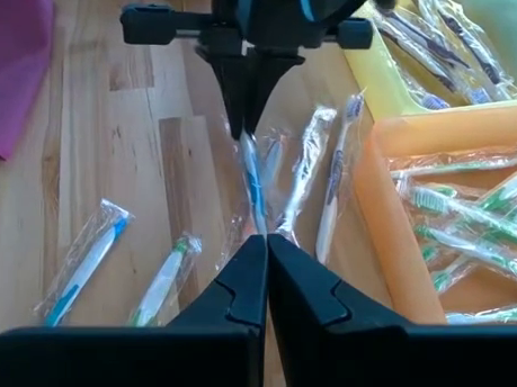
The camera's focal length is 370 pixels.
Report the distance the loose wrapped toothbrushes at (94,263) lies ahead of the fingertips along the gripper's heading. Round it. 0.14 meters
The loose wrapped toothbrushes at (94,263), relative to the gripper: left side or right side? Left
